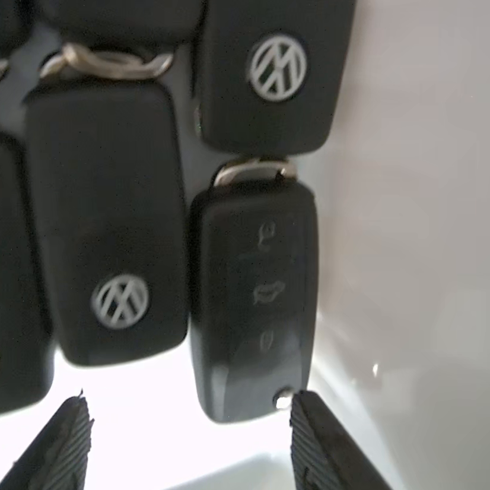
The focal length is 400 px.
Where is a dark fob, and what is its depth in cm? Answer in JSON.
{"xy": [102, 153], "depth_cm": 8.0}
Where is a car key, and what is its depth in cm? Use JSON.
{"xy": [253, 218], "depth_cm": 9.1}
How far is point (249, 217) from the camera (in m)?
0.090
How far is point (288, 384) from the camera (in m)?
0.108
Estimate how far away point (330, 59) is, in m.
0.084
